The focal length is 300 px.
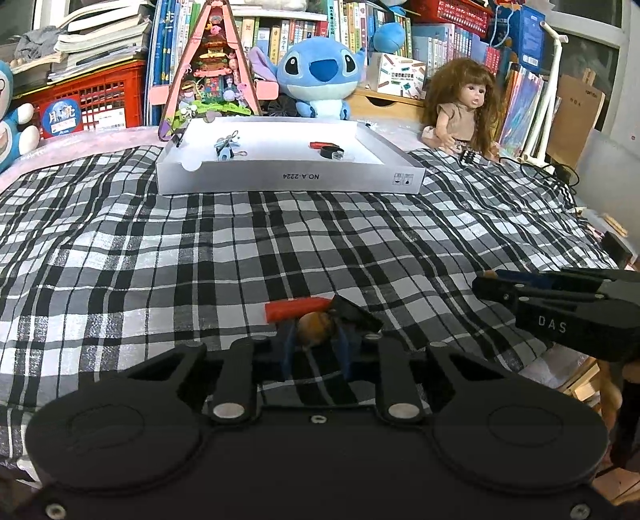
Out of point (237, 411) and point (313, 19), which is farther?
point (313, 19)

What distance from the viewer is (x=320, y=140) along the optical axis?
0.464 m

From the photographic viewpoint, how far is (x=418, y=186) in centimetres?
34.5

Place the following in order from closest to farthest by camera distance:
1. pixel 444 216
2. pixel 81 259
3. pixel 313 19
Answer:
pixel 81 259 → pixel 444 216 → pixel 313 19

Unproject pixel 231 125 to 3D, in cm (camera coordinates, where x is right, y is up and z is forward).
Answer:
(-14.3, 20.8, 44.6)

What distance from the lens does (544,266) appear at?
0.835ft

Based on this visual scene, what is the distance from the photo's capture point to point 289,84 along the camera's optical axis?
45.4 centimetres

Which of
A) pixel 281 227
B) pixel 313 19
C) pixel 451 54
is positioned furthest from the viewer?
pixel 451 54

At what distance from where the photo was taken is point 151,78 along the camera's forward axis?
441mm

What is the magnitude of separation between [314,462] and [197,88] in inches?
20.80

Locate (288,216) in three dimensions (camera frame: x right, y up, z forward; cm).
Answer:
(-2.6, 3.2, 26.8)

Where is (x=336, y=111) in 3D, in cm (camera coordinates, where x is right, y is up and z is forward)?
(3.3, 25.2, 49.3)

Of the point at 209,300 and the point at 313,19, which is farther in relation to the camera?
the point at 313,19

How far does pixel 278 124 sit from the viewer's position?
1.526 feet

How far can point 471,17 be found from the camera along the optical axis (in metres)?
0.516

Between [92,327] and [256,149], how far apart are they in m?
0.326

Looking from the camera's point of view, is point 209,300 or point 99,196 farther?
point 99,196

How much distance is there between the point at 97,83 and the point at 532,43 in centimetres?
109.3

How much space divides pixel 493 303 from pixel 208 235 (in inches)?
9.58

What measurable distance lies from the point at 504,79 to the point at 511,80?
2.8 cm

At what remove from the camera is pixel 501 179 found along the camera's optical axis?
0.467m

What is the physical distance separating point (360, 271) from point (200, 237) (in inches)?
5.09

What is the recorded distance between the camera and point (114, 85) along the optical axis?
40.3cm
